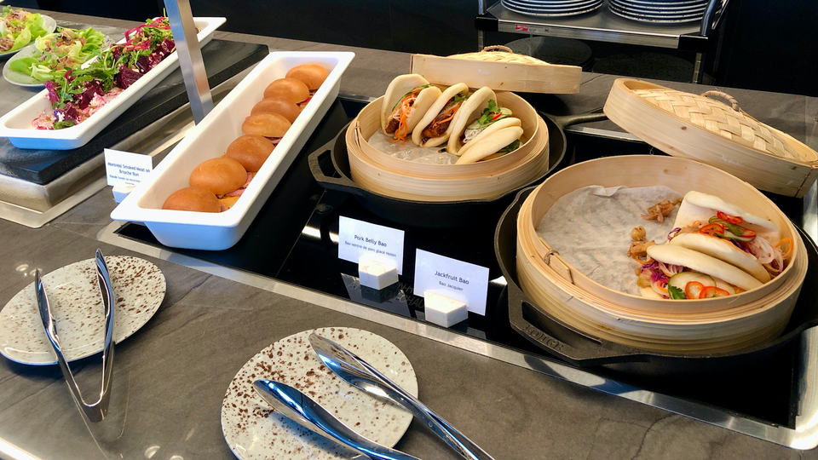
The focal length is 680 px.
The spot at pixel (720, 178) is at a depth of 30.4 inches.
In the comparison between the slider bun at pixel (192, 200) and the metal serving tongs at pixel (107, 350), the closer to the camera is the metal serving tongs.
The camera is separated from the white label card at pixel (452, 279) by 28.8 inches.
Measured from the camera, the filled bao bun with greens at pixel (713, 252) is 26.0 inches away.
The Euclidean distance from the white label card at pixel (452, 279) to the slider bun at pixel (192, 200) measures 14.0 inches.
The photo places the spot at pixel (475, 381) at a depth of 26.7 inches.
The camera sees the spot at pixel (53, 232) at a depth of 36.8 inches.
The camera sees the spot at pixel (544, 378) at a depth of 26.6 inches.
